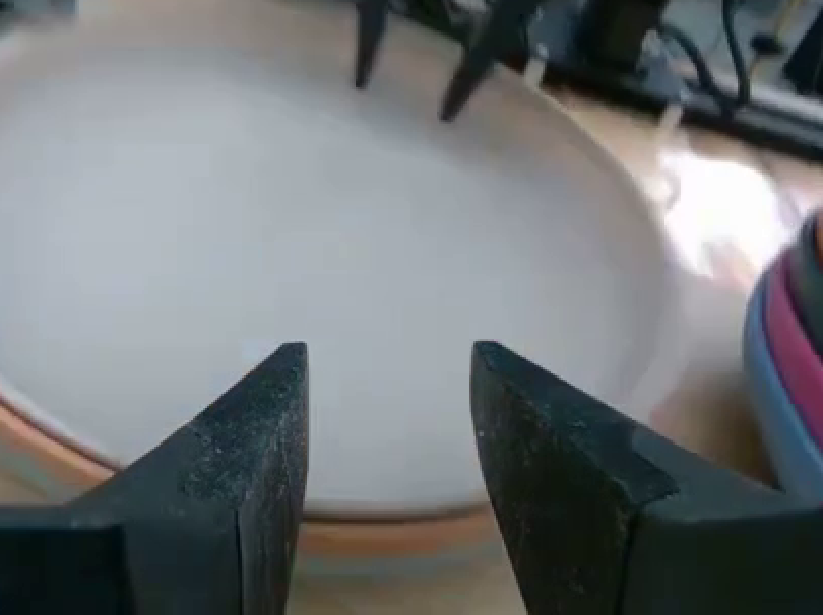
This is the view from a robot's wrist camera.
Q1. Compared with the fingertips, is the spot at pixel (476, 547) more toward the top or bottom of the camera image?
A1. Bottom.

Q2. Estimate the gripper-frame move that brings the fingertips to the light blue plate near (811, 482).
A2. Right by 8.6cm, down by 3.4cm and forward by 1.2cm.

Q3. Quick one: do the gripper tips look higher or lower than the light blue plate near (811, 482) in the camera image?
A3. Higher.

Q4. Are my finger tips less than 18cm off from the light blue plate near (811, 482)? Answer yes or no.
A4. Yes.

